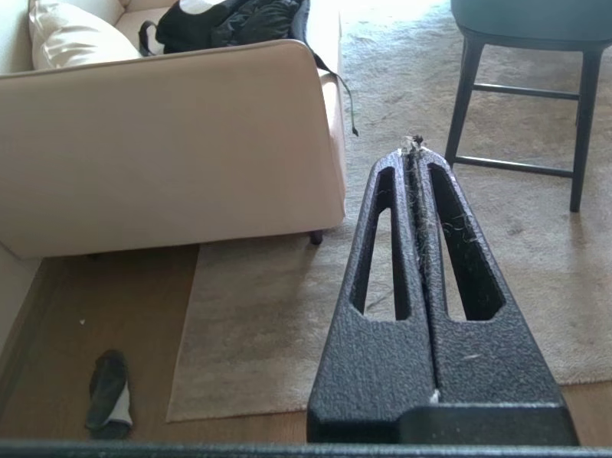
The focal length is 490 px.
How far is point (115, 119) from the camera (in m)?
0.93
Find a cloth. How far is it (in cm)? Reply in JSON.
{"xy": [109, 392], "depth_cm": 112.2}
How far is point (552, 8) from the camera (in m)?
0.98
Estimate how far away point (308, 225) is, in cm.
121.9
